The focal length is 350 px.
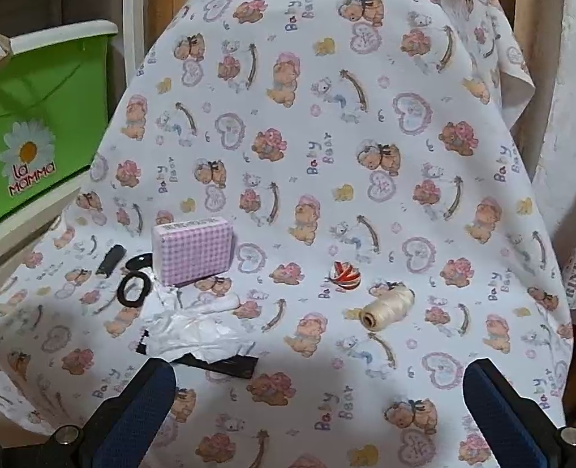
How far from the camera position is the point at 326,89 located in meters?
0.279

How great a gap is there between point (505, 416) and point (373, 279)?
0.256 meters

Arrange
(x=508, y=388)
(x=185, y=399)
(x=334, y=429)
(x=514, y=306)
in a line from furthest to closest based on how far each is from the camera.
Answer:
1. (x=514, y=306)
2. (x=185, y=399)
3. (x=334, y=429)
4. (x=508, y=388)

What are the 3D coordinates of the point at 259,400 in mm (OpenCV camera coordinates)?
(-21, 112, 216)

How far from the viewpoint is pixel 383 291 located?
313 mm

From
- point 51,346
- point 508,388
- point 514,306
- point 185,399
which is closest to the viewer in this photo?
point 508,388

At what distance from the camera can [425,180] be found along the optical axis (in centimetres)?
28.4

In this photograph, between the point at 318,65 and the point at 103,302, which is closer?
the point at 318,65

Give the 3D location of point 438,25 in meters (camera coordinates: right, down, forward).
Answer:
(0.114, -0.170, 0.222)

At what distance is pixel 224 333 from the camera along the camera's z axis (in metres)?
0.259

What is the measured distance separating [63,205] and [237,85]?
38.6 centimetres

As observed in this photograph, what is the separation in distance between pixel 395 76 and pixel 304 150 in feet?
0.339

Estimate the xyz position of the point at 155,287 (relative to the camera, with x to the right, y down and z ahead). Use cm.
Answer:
(-12.3, 4.7, 30.4)

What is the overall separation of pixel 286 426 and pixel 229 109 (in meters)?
0.271

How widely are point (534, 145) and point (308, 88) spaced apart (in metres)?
0.327

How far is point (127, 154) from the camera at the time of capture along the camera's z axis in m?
0.342

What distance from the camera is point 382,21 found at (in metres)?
0.239

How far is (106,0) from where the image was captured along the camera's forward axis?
0.539 m

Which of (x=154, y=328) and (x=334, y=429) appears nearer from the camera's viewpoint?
(x=334, y=429)

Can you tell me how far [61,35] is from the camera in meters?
0.401

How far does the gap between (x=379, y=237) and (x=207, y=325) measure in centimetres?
17.3

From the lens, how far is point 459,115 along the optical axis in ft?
0.801
